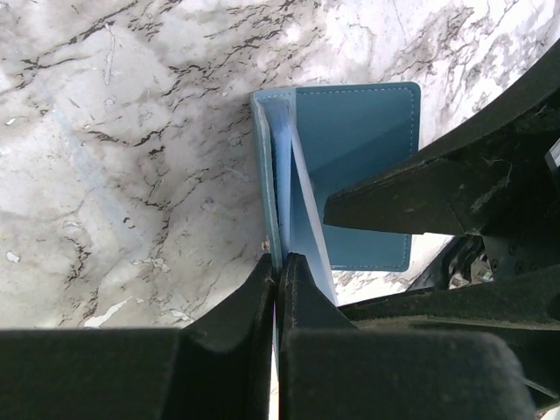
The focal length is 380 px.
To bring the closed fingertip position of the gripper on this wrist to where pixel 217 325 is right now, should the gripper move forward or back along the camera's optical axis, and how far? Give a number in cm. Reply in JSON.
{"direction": "back", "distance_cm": 7.0}

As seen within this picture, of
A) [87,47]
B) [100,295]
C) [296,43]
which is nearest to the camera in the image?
[87,47]

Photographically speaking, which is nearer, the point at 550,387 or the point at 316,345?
the point at 316,345

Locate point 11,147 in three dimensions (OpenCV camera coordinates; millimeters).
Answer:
(-88, -20, 128)

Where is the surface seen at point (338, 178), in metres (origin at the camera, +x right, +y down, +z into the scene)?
(0.029, -0.016, 0.186)

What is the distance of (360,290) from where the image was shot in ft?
0.969

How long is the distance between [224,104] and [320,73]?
6.2 cm

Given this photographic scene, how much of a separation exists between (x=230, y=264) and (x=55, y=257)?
0.082 metres

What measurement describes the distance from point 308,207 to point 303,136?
0.046m

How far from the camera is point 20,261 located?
0.457 ft

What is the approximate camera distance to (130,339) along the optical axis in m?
0.034

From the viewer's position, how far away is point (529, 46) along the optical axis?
37.1 cm

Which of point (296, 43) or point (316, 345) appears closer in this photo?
point (316, 345)

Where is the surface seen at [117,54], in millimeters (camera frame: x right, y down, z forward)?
(-58, -56, 139)

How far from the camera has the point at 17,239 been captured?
137mm

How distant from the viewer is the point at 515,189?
151mm

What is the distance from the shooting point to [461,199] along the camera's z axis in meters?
0.157

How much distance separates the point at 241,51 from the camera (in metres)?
0.170

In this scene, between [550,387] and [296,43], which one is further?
[296,43]

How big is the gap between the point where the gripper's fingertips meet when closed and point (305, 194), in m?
0.028

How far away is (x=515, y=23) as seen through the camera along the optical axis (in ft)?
1.101

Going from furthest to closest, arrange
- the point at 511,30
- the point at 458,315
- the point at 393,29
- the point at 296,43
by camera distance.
the point at 511,30
the point at 393,29
the point at 296,43
the point at 458,315

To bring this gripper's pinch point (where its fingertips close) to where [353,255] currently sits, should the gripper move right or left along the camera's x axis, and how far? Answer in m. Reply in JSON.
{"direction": "right", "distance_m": 0.039}

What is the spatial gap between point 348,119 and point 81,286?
0.448 feet

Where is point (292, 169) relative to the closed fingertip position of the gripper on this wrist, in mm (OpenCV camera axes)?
(4, -35, -14)

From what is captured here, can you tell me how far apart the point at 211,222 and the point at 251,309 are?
0.335 ft

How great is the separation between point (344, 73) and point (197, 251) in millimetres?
127
